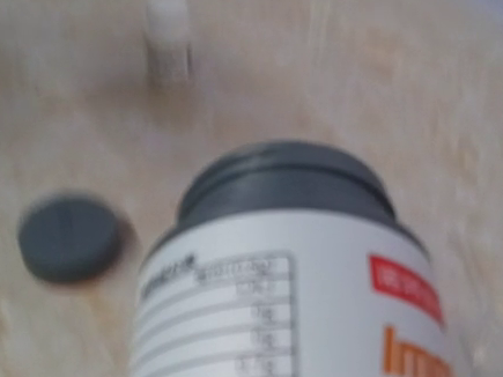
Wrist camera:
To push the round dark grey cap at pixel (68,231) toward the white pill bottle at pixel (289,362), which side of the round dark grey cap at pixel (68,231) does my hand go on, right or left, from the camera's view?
Left.
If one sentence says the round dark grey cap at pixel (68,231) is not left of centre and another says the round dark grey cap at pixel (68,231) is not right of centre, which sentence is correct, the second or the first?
The second.
